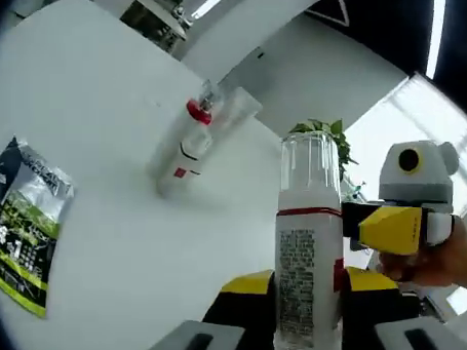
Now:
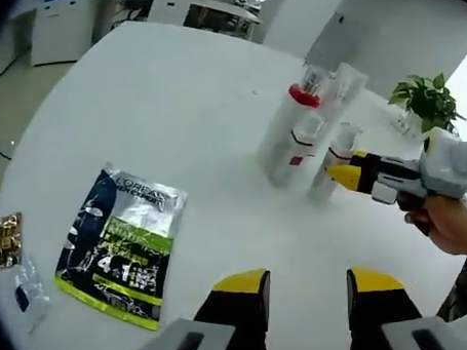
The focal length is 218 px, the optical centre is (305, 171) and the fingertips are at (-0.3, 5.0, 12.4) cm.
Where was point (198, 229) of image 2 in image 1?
[84, 222]
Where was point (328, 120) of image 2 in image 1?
[215, 138]
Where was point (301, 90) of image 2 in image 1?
[197, 106]
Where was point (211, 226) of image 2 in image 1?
[96, 220]
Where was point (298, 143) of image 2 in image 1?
[184, 155]
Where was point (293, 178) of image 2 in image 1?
[175, 190]
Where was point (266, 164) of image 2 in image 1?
[154, 173]
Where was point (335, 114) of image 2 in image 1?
[222, 134]
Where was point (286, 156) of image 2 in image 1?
[172, 166]
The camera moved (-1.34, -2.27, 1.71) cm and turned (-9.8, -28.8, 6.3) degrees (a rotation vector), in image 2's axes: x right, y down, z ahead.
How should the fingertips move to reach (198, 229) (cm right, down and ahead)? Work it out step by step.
In image 1: (84, 222)
Lens distortion: too large to triangulate
Depth by eye: about 20.5 cm
Right of the camera: about -11.3 cm
Down from the camera: about 6.1 cm
Offset = (right, down, depth) - fingertips = (-11.3, 6.1, 20.5) - (-0.3, 5.0, 12.4) = (-11.0, 1.1, 8.1) cm
Between the fingers? no
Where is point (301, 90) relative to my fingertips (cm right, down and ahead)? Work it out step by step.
In image 1: (197, 106)
Lens distortion: too large to triangulate
Depth by eye: about 26.1 cm
Right of the camera: about -0.5 cm
Down from the camera: about -10.2 cm
Offset = (right, down, depth) - fingertips = (-0.5, -10.2, 26.1) - (-0.3, 5.0, 12.4) = (-0.2, -15.2, 13.7) cm
Between the fingers? no
